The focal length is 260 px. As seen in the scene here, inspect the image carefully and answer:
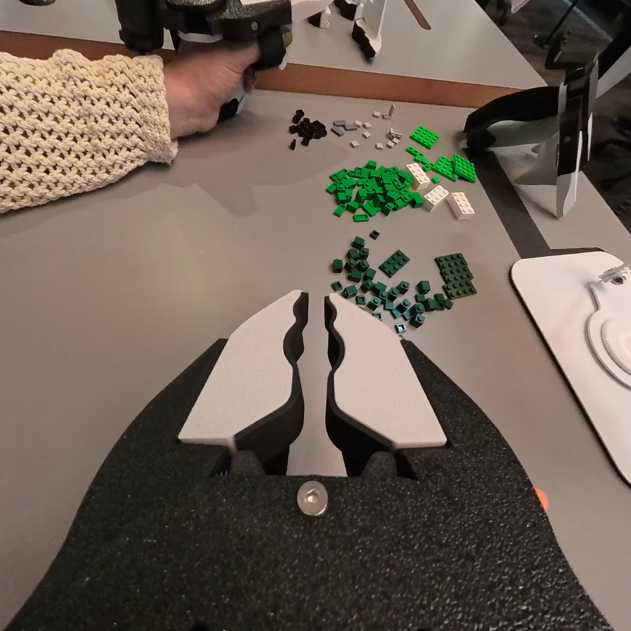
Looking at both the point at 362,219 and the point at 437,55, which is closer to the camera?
the point at 362,219

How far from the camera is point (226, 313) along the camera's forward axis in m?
0.218

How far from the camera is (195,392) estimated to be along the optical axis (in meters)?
0.075

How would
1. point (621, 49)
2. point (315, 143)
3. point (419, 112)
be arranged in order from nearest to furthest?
point (315, 143)
point (419, 112)
point (621, 49)

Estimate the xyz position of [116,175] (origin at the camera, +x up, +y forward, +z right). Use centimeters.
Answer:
(12.9, 24.4, -18.4)

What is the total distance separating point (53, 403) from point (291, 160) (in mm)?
304

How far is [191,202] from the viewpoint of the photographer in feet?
0.843

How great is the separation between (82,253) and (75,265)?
11 millimetres

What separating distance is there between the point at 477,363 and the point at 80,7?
58.2cm

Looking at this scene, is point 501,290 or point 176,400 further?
point 501,290

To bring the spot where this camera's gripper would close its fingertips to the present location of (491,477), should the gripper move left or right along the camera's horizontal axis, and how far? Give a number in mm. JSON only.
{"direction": "right", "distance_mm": 37}

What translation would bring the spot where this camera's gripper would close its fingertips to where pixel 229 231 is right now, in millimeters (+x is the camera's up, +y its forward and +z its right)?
(70, 107, -82)

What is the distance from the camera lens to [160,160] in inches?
10.27

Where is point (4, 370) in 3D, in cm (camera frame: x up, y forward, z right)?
(-3.7, 17.7, -20.8)

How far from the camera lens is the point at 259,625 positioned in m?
0.036

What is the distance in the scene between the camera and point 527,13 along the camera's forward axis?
8.785 feet

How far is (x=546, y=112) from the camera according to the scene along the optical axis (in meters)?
0.300

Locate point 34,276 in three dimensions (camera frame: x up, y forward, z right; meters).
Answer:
(0.030, 0.205, -0.218)

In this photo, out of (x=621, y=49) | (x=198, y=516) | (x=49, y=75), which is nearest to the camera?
(x=198, y=516)

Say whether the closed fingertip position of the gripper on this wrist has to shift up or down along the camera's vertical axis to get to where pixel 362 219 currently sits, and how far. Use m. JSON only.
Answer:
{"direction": "up", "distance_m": 0.092}

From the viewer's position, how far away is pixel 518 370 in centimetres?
23.9

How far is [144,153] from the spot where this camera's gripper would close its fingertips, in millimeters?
241

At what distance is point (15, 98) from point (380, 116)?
371 mm

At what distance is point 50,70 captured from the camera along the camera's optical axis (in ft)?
0.665

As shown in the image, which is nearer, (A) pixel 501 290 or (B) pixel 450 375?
(B) pixel 450 375

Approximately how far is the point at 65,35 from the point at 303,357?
0.421 m

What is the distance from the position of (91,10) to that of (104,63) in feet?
0.639
